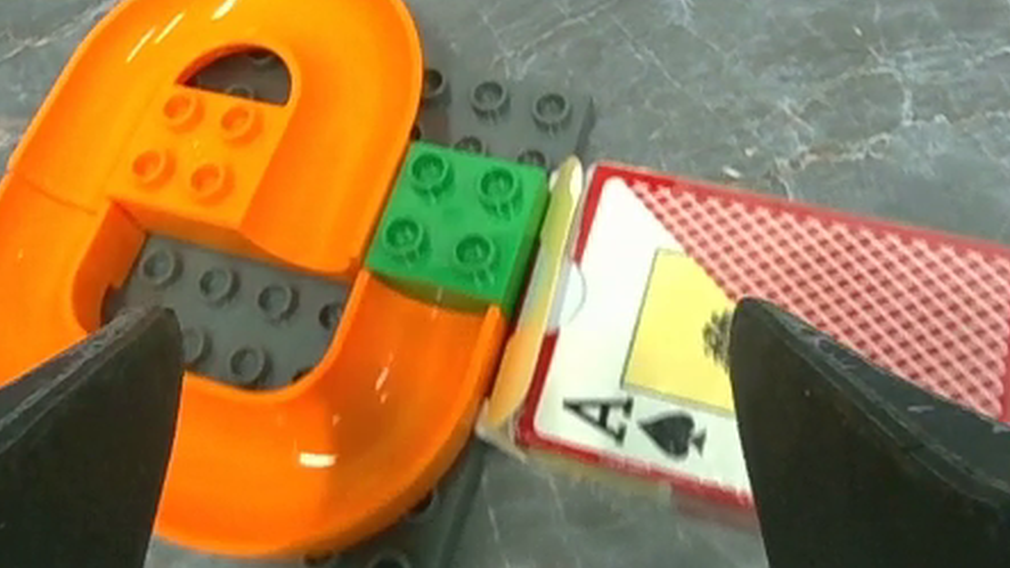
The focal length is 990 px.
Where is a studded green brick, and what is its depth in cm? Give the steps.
Location: (461, 224)
Opposite edges: (434, 299), (483, 154)
Span in the image = √((483 - 434)² + (299 - 154)²) = 153 px
Real span ≈ 3.4 cm
Distance from the camera = focal length · real span / span in the image = 990 · 3.4 / 153 = 22.0 cm
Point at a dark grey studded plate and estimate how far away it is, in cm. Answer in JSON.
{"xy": [215, 293], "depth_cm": 23.1}
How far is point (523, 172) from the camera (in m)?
0.211
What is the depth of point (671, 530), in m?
0.201
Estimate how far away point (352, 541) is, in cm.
19.7
